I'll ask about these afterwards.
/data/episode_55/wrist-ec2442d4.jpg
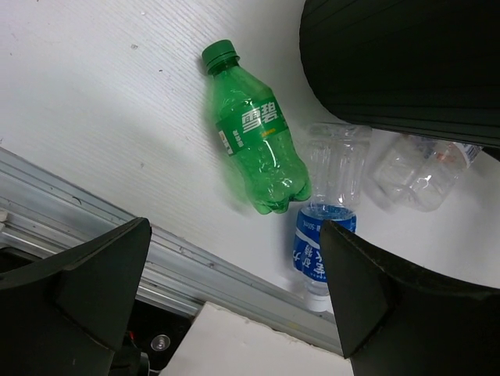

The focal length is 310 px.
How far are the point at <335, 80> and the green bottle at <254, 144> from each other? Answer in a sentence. A string stretched from the point at <335, 80> to the green bottle at <254, 144> would measure 3.8 in.
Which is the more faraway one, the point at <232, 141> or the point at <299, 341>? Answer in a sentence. Comparing the point at <299, 341> and the point at <232, 141>, the more distant object is the point at <299, 341>.
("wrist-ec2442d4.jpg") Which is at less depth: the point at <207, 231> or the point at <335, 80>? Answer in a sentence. From the camera's viewpoint, the closer of the point at <207, 231> and the point at <335, 80> is the point at <335, 80>.
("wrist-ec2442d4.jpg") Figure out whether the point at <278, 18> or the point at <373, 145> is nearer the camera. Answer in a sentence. Comparing the point at <373, 145> with the point at <278, 18>, the nearer to the camera is the point at <278, 18>.
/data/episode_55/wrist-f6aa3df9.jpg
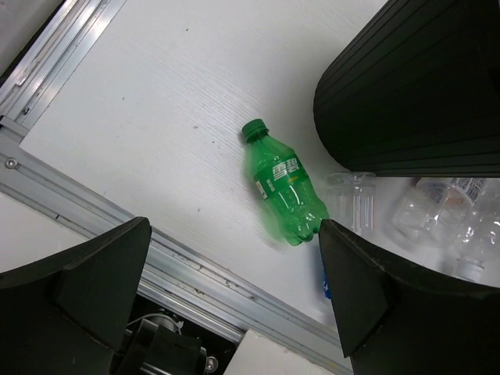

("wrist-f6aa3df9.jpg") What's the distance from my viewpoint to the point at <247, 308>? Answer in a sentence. The estimated depth of the point at <247, 308> from the camera is 15.7 in.
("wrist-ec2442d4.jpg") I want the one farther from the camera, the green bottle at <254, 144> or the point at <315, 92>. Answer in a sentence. Of the green bottle at <254, 144> and the point at <315, 92>, the one with the larger depth is the point at <315, 92>.
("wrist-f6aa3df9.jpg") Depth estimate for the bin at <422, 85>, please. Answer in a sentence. The camera is separated from the bin at <422, 85> by 8.7 in.
